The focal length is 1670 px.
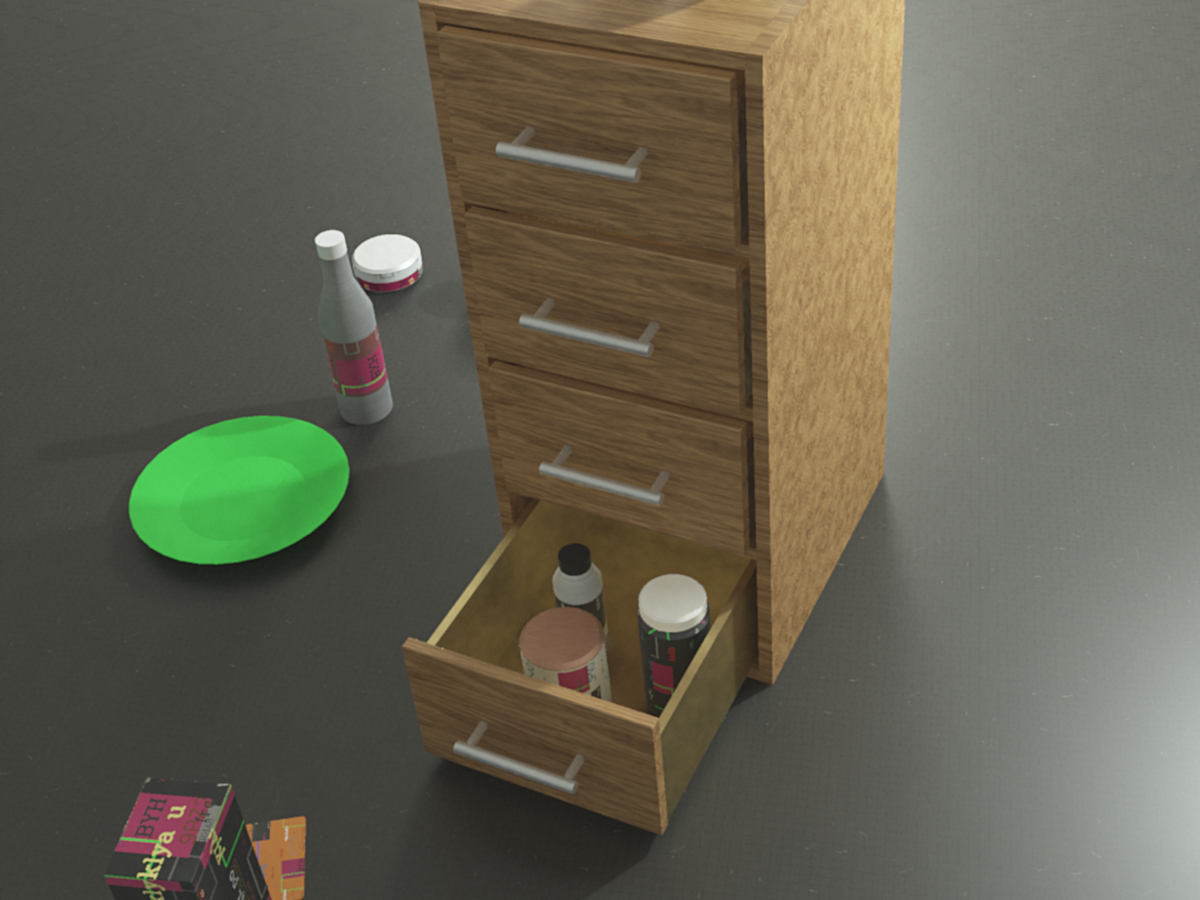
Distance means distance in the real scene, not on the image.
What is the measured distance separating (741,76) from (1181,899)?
77.0cm

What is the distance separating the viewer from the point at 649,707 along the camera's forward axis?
4.947 feet

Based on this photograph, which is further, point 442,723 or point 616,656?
point 616,656

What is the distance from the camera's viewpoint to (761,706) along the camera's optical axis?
1.532 m

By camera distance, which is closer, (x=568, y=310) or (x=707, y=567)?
(x=568, y=310)

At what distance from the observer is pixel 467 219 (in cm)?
133.6

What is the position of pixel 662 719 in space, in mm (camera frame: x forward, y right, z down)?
(1364, 51, 220)

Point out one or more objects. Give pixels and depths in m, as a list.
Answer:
- can [387, 263]: 2.068 m
- jar [669, 634]: 1.427 m

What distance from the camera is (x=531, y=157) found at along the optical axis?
121.8 centimetres

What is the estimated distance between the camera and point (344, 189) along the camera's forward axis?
227.6 centimetres

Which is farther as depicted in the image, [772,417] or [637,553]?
[637,553]

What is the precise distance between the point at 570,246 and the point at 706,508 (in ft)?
0.871

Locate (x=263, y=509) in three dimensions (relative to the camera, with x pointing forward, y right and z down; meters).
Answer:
(1.786, -0.360, 0.064)

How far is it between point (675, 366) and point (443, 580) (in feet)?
1.512

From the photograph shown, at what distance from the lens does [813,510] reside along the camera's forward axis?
1535 mm

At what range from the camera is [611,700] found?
150.2 cm

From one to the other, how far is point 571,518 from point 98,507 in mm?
541

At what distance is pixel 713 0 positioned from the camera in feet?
3.942
